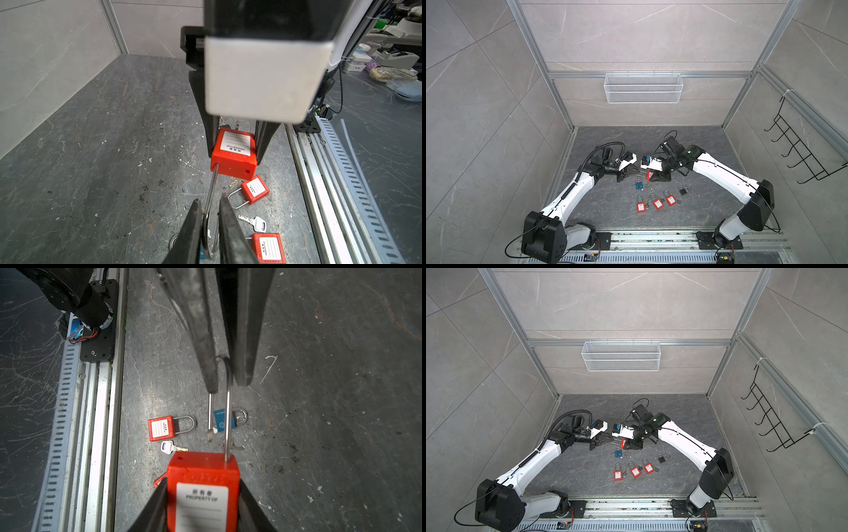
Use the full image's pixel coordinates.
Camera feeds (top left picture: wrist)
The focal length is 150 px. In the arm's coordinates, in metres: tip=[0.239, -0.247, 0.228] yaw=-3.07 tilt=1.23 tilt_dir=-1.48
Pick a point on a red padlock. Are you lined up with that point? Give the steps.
Red padlock: pixel (233, 157)
Spot straight below the gripper: (209, 210)
Offset right in the image: about 0.020 m
Offset up in the image: about 0.041 m
Image right, in the arm's axes = (cos(yaw), sin(yaw)) = (cos(-3.07), sin(-3.07)) = (-0.997, -0.072)
Image up, in the arm's axes = (-sin(yaw), cos(yaw)) = (0.072, -0.997)
Move = offset right * image right + offset up * image up = 0.020 * (-0.997, -0.072) + 0.041 * (0.072, -0.997) = (-0.017, -0.042) m
Target = tip + move = (0.239, -0.247) + (-0.017, -0.042) = (0.222, -0.289) m
Distance to move = sqrt((-0.017)^2 + (-0.042)^2) = 0.045 m
Lined up (within 0.02 m)? 0.045 >= 0.02, so no
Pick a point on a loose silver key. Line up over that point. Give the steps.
Loose silver key: pixel (256, 223)
Spot straight below the gripper: (209, 210)
Offset right in the image: about 0.082 m
Offset up in the image: about 0.037 m, after correcting for the viewing angle (in raw pixels, the point is below the landing spot)
Image right, in the arm's axes = (cos(yaw), sin(yaw)) = (cos(-3.07), sin(-3.07)) = (-0.997, -0.072)
Image up, in the arm's axes = (-sin(yaw), cos(yaw)) = (0.072, -0.997)
Move = offset right * image right + offset up * image up = 0.082 * (-0.997, -0.072) + 0.037 * (0.072, -0.997) = (-0.079, -0.043) m
Target = tip + move = (0.239, -0.247) + (-0.079, -0.043) = (0.160, -0.290) m
Distance to move = sqrt((-0.079)^2 + (-0.043)^2) = 0.090 m
Lined up before moving (within 0.02 m)? 0.090 >= 0.02, so no
